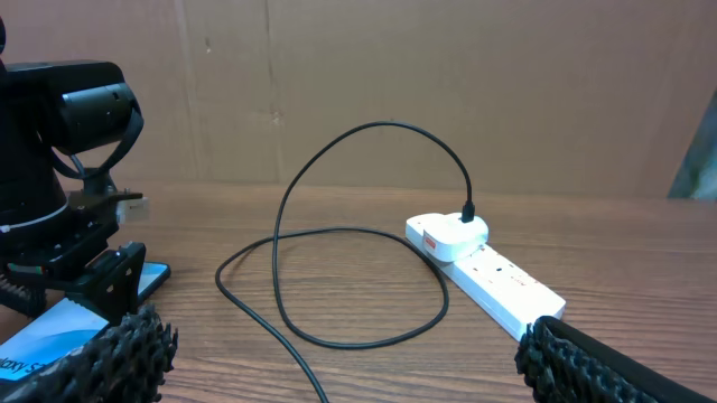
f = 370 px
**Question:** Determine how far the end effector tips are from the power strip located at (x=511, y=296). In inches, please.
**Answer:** roughly 11.5 inches

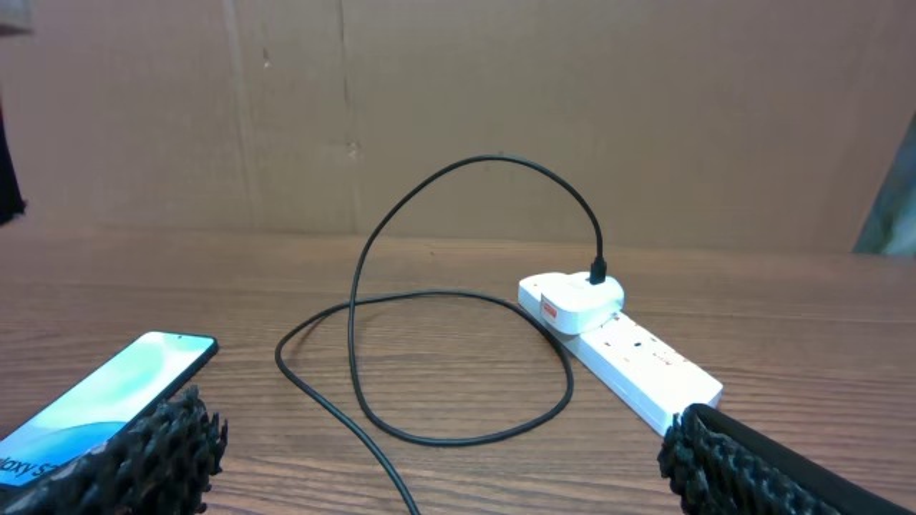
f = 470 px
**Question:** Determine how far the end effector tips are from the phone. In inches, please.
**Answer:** roughly 14.8 inches

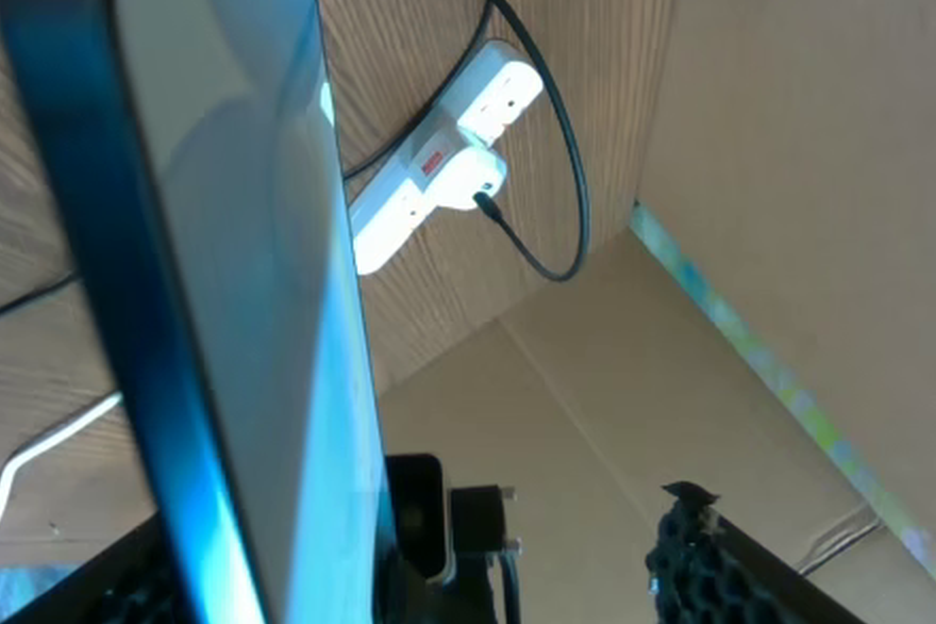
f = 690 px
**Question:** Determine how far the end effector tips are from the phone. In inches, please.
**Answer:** roughly 2.9 inches

